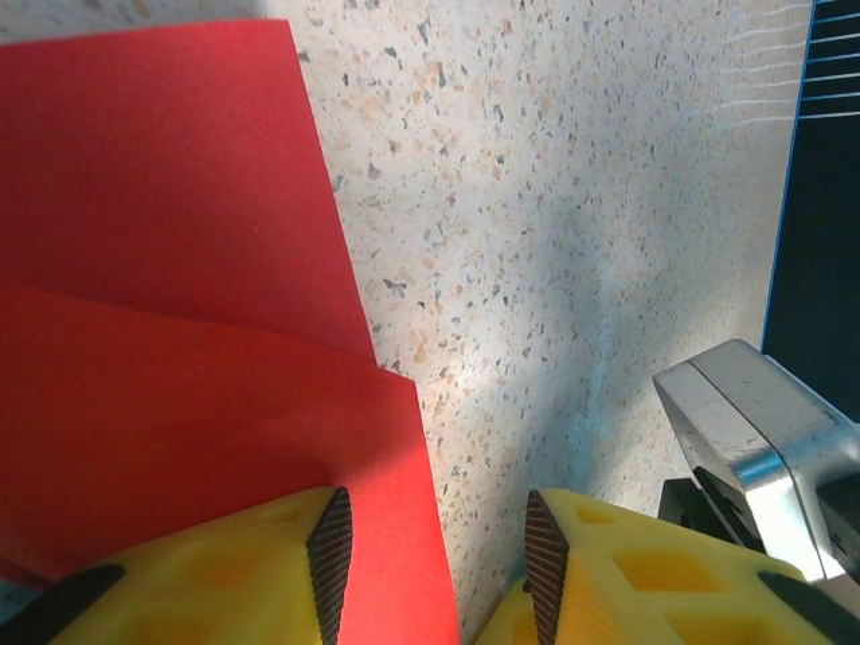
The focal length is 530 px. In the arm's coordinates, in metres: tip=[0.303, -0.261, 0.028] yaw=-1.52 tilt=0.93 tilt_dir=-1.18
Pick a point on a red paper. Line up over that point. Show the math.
Red paper: at (165, 188)
Going straight down, the gripper lands at: (375, 486)
Offset right in the image ≈ -0.035 m
Offset up in the image ≈ 0.056 m
Image right, in the arm's axes = (cos(yaw), sin(yaw)) = (cos(-1.52), sin(-1.52)) = (0.051, -0.999)
Image up, in the arm's axes = (-sin(yaw), cos(yaw)) = (0.999, 0.051)
Move = offset right · image right + offset up · image up = -0.035 · (0.051, -0.999) + 0.056 · (0.999, 0.051) = (0.054, 0.038) m
Target = tip + move = (0.303, -0.261) + (0.054, 0.038) = (0.357, -0.223) m
Distance to move = √(0.054² + 0.038²) = 0.066 m
Lined up before the move (within 0.02 m)? 0.066 ≥ 0.02, so no
